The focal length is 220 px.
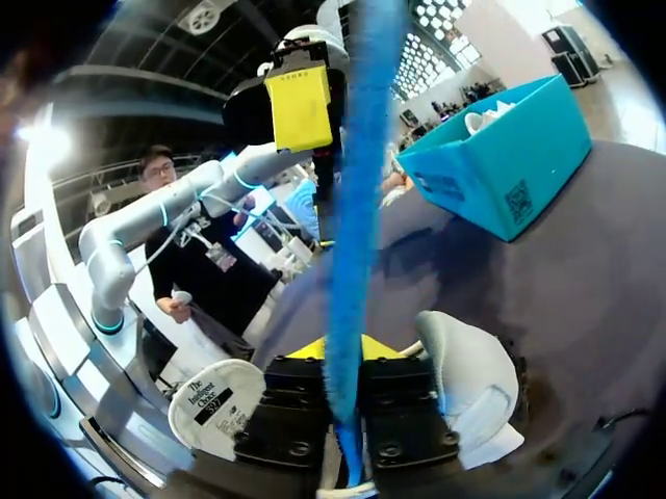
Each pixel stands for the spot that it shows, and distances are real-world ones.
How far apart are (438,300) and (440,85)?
797.8 centimetres

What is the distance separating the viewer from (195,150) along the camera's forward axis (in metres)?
4.871

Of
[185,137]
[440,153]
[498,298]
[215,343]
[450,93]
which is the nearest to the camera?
[498,298]

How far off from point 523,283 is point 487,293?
45 mm

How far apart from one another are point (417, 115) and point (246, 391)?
799.3 centimetres

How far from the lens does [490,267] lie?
0.227m

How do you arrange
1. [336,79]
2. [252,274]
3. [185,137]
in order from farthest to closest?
[185,137] → [252,274] → [336,79]

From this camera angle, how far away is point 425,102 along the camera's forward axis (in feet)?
18.686

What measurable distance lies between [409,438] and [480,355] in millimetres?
45

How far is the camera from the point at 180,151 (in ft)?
14.511

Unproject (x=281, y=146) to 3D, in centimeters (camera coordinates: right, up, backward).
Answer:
(-2.4, 4.0, -7.1)

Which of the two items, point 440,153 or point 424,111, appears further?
point 424,111

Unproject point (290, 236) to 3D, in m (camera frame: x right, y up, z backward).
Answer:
(-1.306, 0.440, -4.915)

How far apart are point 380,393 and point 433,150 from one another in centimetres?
29.9

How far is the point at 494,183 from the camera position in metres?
0.196

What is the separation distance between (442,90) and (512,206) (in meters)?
7.840

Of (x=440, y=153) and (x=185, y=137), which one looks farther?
(x=185, y=137)

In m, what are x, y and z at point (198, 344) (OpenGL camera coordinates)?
(-2.033, -1.213, -2.294)

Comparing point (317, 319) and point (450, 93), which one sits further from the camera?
point (450, 93)

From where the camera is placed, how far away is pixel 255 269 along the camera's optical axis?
952 millimetres

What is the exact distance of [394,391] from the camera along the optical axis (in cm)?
6.6

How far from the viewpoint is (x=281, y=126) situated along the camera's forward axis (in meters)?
0.070

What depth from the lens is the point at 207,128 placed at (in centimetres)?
451.4
